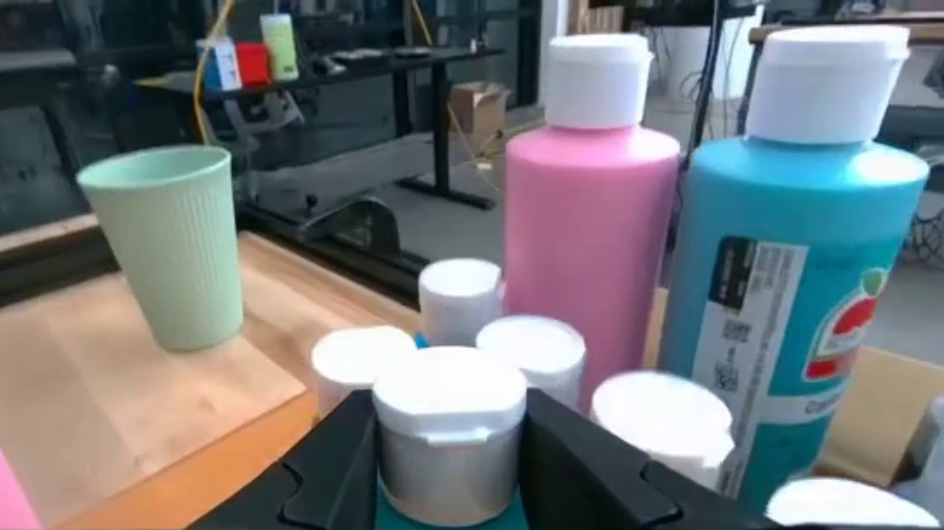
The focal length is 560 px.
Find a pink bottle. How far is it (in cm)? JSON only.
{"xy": [590, 164], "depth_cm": 14.8}
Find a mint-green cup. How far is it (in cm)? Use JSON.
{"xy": [157, 192], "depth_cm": 28.3}
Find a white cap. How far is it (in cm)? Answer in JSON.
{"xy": [830, 66], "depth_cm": 12.0}
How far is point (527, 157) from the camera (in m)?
0.160
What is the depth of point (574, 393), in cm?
13.6
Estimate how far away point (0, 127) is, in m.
3.086
